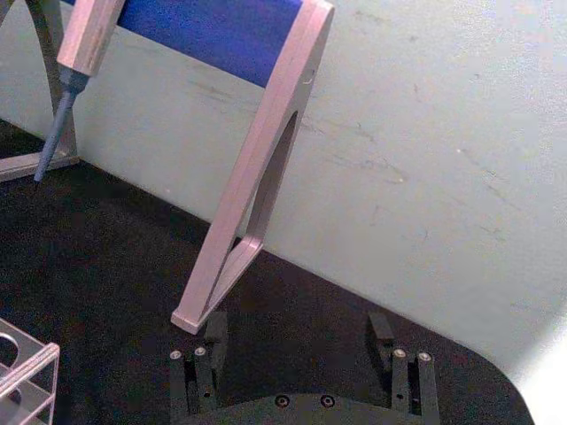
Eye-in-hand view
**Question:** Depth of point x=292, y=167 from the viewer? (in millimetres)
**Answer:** approx. 410 mm

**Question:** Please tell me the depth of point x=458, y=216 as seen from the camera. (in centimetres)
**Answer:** approx. 37.6 cm

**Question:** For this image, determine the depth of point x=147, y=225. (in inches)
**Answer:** approx. 16.1 in

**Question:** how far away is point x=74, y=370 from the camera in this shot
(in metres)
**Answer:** approx. 0.236 m

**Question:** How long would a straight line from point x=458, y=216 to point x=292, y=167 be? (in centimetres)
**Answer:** approx. 19.0 cm

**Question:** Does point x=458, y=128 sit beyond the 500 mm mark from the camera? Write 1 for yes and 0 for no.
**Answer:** 0

